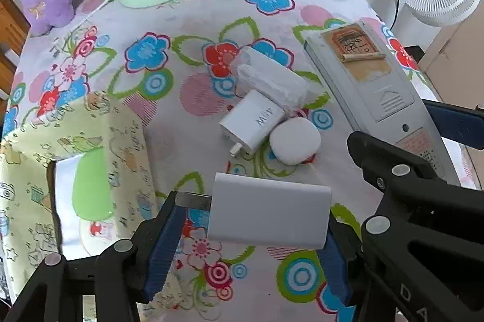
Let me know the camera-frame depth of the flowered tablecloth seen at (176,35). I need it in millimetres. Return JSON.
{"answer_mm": 354}
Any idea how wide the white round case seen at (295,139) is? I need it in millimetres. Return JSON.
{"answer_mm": 56}
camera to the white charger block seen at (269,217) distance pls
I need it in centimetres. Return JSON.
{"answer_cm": 8.7}
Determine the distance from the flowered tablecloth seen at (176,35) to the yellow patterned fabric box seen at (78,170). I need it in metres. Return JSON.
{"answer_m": 0.239}
